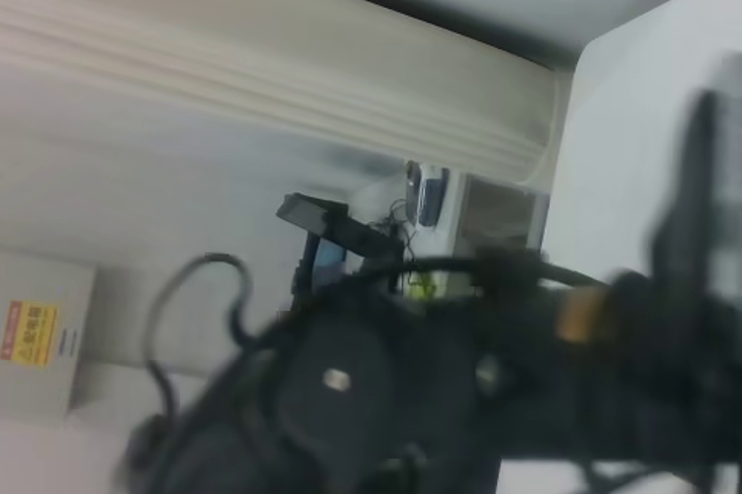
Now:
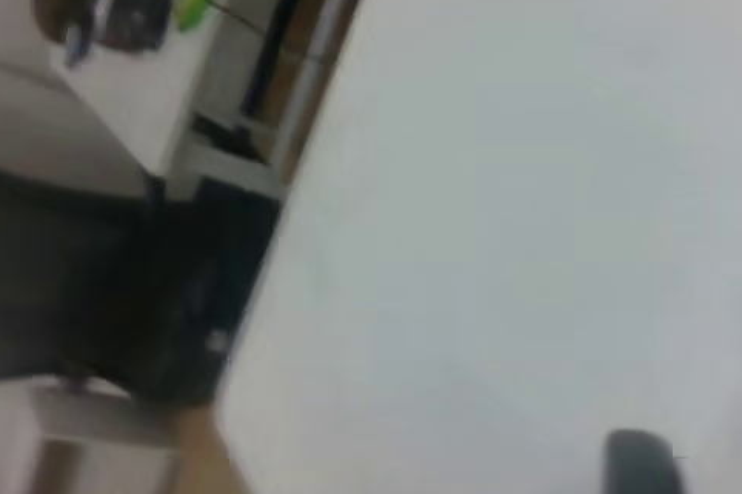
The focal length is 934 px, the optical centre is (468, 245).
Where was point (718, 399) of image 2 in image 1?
out of view
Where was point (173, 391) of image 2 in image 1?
out of view
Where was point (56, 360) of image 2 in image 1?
out of view
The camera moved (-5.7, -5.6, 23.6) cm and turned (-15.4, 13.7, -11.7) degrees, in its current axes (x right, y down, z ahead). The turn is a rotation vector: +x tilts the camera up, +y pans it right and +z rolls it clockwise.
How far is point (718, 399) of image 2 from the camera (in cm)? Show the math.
In image 1: out of view, so can't triangulate
Depth ≈ 36.7 cm
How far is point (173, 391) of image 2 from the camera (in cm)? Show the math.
In image 1: out of view, so can't triangulate
Depth ≈ 186.9 cm
